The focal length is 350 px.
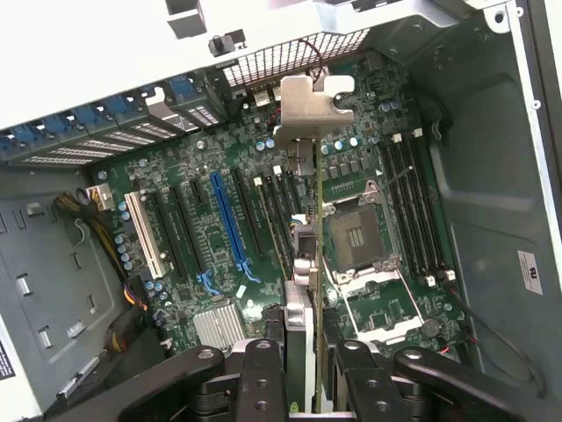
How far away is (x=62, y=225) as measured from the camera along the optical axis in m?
0.282

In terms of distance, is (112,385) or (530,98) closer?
(530,98)

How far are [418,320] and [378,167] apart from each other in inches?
5.79

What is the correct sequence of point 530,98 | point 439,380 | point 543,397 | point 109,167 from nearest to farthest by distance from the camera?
point 439,380 → point 530,98 → point 543,397 → point 109,167

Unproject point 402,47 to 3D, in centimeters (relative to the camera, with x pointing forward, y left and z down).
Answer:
(25.4, -9.1, -12.4)

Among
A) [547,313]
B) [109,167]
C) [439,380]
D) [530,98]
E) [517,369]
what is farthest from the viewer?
[109,167]

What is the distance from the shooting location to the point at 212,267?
346 mm

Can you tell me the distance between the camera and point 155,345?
0.326 metres

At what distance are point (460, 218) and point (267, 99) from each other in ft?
0.690

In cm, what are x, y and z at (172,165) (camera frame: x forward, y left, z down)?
(33.4, 10.4, -4.8)

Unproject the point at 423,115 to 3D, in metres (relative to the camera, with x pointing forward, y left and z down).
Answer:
(0.329, -0.137, -0.095)

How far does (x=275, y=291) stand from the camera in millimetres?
350

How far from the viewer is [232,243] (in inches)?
13.33

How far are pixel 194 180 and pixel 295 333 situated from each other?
22.7 cm

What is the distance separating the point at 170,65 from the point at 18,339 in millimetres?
187

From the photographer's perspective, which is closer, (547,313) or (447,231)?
(547,313)

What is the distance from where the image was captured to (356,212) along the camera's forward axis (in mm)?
341

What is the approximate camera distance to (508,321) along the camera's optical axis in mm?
287

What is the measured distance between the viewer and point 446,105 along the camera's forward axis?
0.291m

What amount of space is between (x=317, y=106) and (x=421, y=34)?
5.45 inches

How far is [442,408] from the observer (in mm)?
98

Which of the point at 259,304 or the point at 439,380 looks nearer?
the point at 439,380

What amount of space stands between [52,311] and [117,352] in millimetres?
66
